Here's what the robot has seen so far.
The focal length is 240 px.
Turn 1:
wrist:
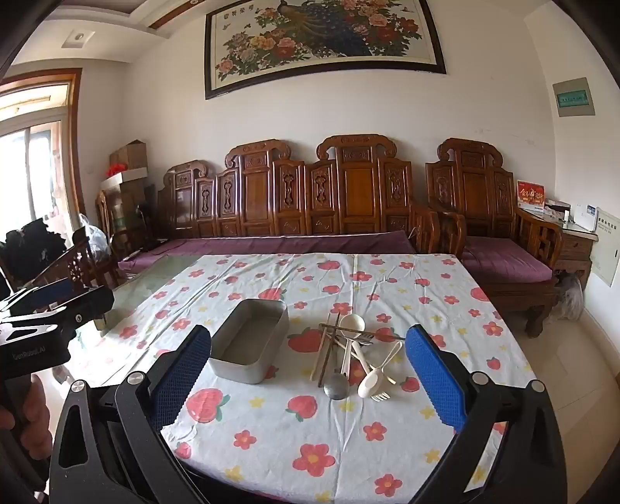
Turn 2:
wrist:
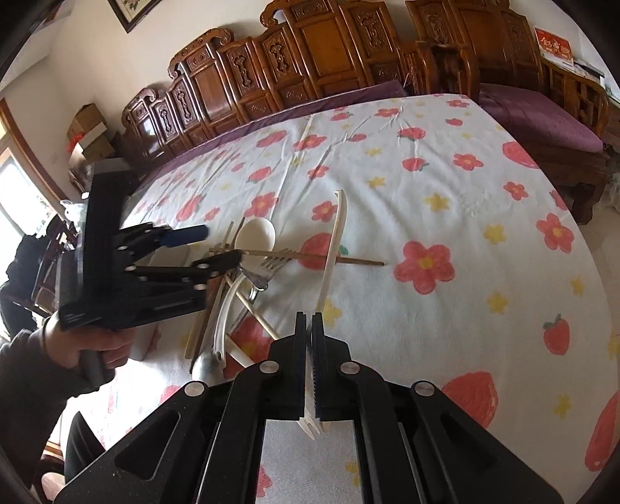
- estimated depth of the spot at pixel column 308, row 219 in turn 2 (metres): 0.29
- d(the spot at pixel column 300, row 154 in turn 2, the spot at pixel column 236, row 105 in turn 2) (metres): 1.07
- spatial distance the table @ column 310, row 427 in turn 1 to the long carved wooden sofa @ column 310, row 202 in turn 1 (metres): 1.39
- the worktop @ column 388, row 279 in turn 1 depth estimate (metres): 0.70
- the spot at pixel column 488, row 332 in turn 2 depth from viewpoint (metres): 0.14
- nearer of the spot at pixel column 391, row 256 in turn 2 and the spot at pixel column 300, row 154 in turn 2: spot at pixel column 391, row 256 in turn 2
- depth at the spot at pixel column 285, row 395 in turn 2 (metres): 0.07
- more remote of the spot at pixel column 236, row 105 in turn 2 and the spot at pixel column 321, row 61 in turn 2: spot at pixel column 236, row 105 in turn 2
